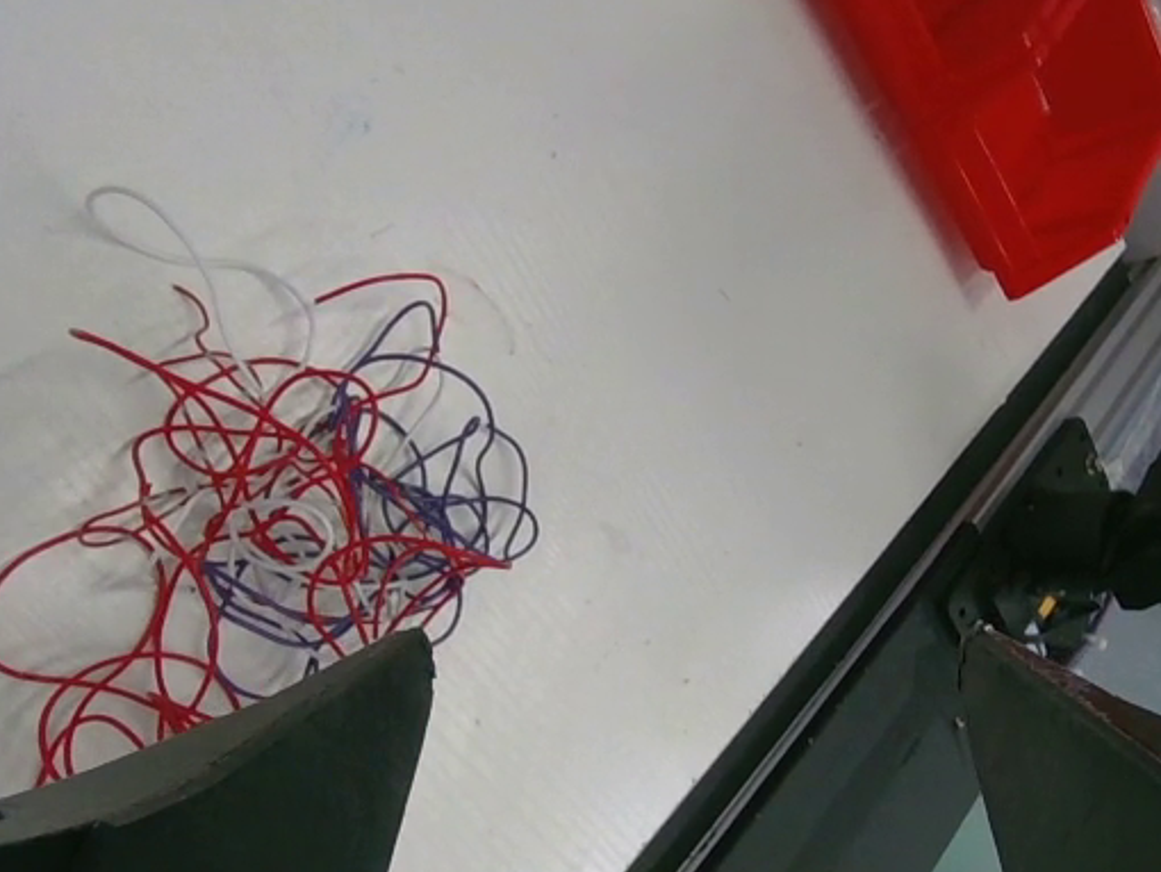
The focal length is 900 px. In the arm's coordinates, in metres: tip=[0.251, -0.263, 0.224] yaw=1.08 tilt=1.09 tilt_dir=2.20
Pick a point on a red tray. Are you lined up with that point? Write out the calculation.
Red tray: pixel (986, 101)
Going straight down, the gripper lands at: (319, 615)
Gap right in the picture ≈ 0.314 m
Gap up in the picture ≈ 0.264 m
Picture right, in the arm's axes = (cos(yaw), sin(yaw)) = (cos(1.08), sin(1.08)) = (0.471, 0.882)
Picture up, in the arm's axes = (-sin(yaw), cos(yaw)) = (-0.882, 0.471)
Move = gap right × picture right + gap up × picture up = 0.314 × (0.471, 0.882) + 0.264 × (-0.882, 0.471) = (-0.085, 0.401) m
Target = tip + move = (0.251, -0.263) + (-0.085, 0.401) = (0.166, 0.138) m
Length of the move = √((-0.085)² + 0.401²) = 0.410 m
Lined up (within 0.02 m)? 0.410 ≥ 0.02, so no
